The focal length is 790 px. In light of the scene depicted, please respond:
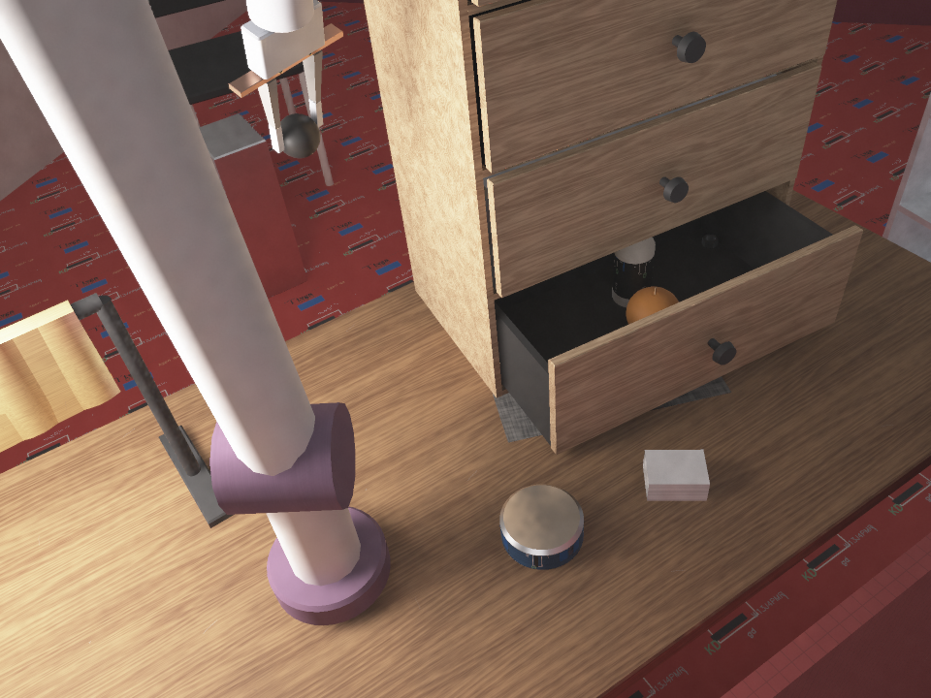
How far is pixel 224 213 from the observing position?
1.547ft

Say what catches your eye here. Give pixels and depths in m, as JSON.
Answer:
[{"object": "can", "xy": [542, 526], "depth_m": 0.784}]

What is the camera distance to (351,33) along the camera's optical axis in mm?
3861

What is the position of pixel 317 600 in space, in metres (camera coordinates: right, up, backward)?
(-0.141, -0.240, -0.749)

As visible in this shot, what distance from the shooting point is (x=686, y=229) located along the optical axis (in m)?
1.13

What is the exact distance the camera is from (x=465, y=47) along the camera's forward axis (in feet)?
2.16

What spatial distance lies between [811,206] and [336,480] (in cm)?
88.4

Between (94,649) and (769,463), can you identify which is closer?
(94,649)

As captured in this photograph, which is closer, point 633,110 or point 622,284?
point 633,110

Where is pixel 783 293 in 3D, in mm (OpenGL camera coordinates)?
(360, 63, -891)

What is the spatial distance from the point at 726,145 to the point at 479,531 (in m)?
0.50

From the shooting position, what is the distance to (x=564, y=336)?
101.1cm

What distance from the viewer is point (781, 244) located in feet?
3.30

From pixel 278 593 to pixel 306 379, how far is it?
32.4 centimetres

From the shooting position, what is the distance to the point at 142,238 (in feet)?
1.46

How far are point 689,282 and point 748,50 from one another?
0.34 meters

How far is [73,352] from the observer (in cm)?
72.7

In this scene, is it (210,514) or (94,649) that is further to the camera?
(210,514)
